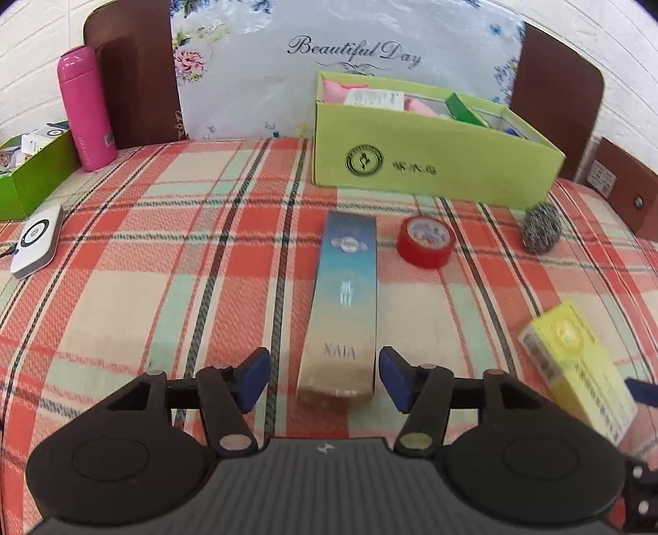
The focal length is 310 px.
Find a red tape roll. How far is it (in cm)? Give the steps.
Position in the image: (426, 242)
Edge pixels: (399, 229), (450, 255)
Span in pixels = √((450 - 399)² + (255 - 229)²) = 57 px
Real span ≈ 4.5 cm
Distance from the camera = focal length · real span / span in pixels = 310 · 4.5 / 57 = 24.5 cm
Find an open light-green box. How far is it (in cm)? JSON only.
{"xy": [428, 165], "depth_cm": 27.3}
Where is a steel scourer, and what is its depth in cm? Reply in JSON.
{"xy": [541, 229], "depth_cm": 24.6}
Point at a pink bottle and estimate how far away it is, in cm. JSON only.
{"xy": [86, 109], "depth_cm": 28.0}
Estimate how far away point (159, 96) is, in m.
0.337
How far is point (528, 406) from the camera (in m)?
0.071
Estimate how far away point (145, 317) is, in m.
0.184
